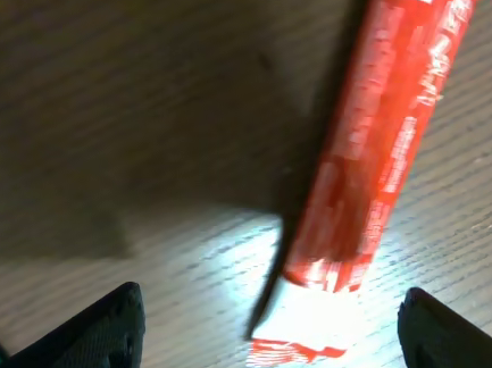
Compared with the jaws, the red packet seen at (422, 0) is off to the right.
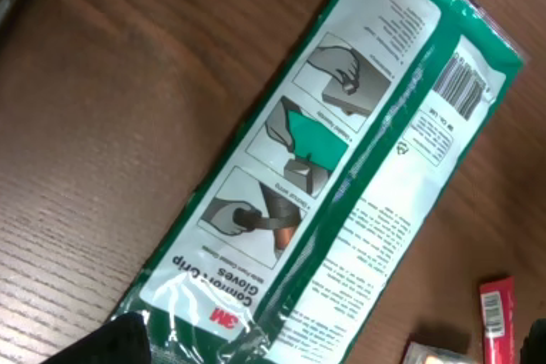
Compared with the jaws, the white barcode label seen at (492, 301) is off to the right.
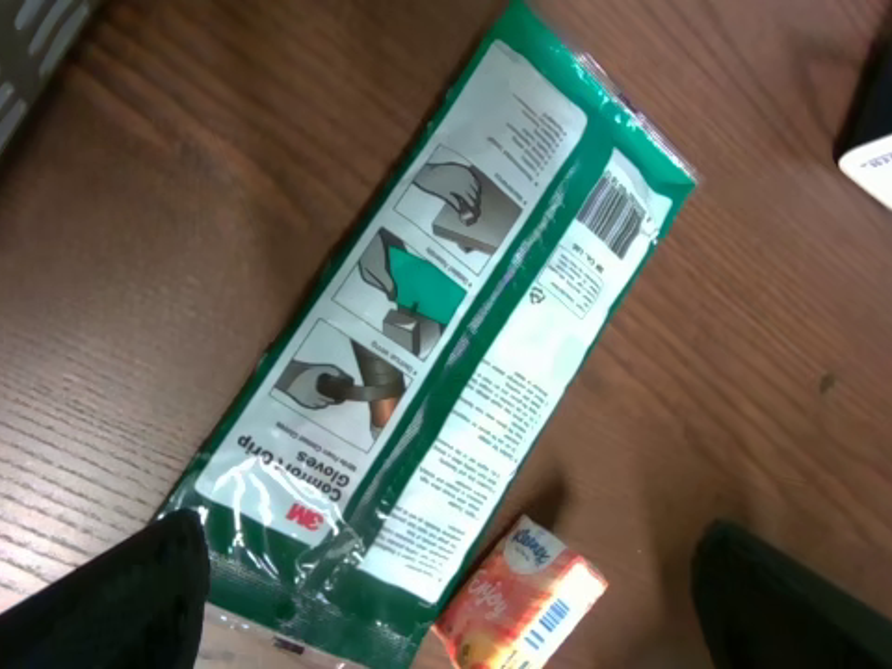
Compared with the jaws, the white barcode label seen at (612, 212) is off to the right.
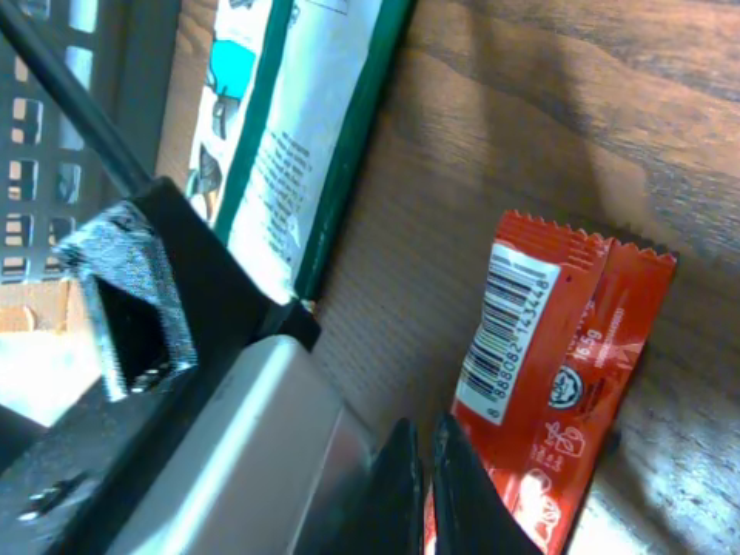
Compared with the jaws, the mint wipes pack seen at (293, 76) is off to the left.
